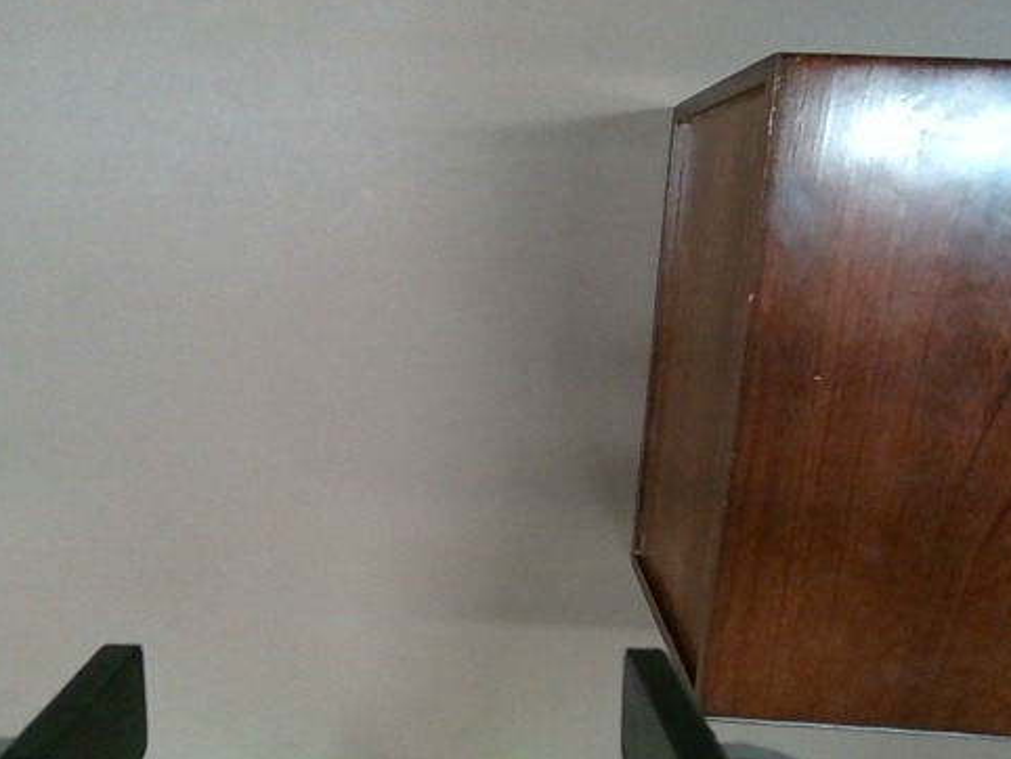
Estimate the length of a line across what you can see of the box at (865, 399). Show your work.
Actual size ≈ 34.1 cm
Edge pixels: (865, 57), (865, 724)
Size in the image = 724 − 57 = 667 px
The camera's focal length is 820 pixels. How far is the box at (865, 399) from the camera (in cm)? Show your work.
Distance from the camera = focal length × actual size ÷ size in the image = 820 × 34.1 ÷ 667 = 41.9 cm
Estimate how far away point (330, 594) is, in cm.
66.5
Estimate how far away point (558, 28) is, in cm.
56.7
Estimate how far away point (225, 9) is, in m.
0.577
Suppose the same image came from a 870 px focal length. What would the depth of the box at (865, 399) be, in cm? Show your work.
Distance from the camera = focal length × actual size ÷ size in the image = 870 × 34.1 ÷ 667 = 44.5 cm
